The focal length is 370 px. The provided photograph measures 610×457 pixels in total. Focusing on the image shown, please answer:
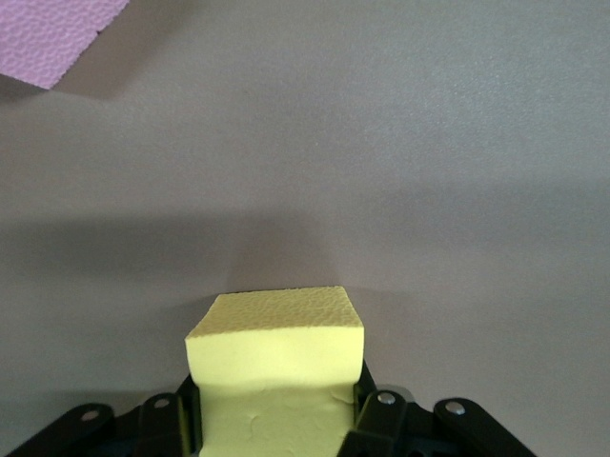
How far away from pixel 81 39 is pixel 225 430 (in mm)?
167

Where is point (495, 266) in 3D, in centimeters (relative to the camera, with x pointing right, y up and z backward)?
(9.1, -1.7, -17.8)

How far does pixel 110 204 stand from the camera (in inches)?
6.90

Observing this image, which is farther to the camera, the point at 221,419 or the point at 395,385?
the point at 395,385

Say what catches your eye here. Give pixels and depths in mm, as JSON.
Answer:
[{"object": "yellow block", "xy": [276, 367], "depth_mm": 120}]

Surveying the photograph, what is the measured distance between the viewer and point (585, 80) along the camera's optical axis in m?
0.163

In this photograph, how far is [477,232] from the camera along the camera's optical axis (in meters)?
0.175

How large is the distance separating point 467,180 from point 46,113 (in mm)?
198

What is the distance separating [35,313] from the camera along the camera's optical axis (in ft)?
0.608

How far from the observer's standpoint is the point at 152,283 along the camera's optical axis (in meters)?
0.181

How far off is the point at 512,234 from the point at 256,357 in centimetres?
13.3

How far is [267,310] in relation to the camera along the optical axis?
144mm

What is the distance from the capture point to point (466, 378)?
0.188m

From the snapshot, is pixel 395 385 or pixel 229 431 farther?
pixel 395 385

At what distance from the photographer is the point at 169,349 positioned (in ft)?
0.614

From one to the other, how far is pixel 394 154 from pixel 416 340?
0.093 m

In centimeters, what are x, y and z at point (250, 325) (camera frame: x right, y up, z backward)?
(-2.0, -3.3, -12.6)

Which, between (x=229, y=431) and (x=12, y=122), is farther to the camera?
(x=12, y=122)
